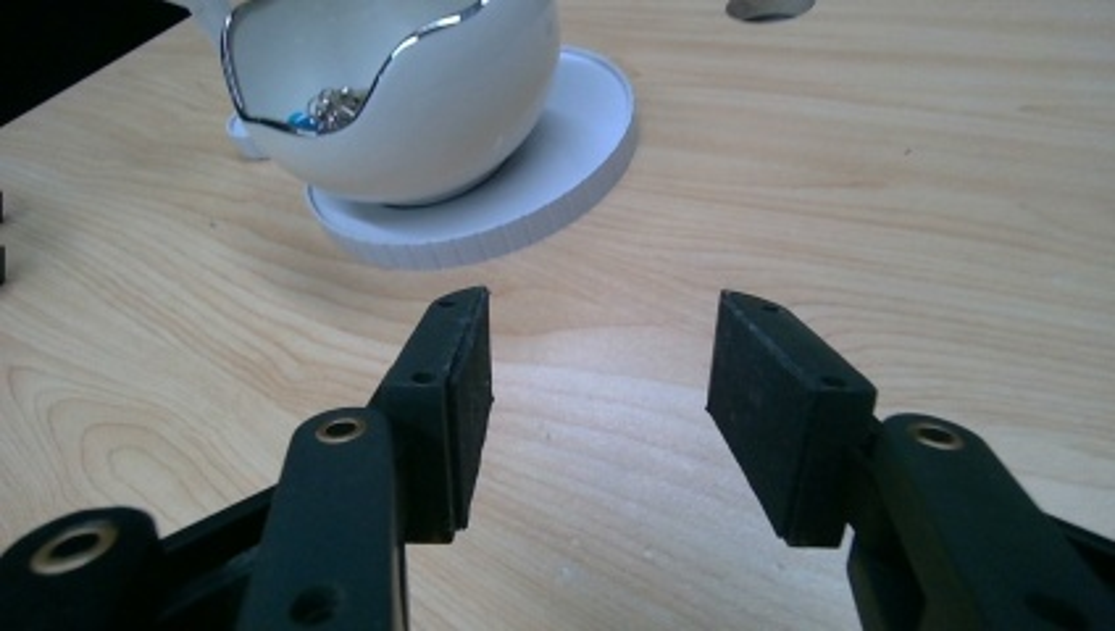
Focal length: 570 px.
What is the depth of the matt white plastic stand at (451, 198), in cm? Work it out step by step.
Actual size ≈ 14.8 cm
Opposite edges: (351, 253), (632, 100)
Size in the image = sqrt((632 - 351)^2 + (253 - 100)^2) = 320 px
Depth = focal length * actual size / size in the image = 570 * 14.8 / 320 = 26.4 cm
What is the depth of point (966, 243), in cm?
19.6
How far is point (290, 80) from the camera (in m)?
0.253
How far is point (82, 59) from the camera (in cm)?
71.5
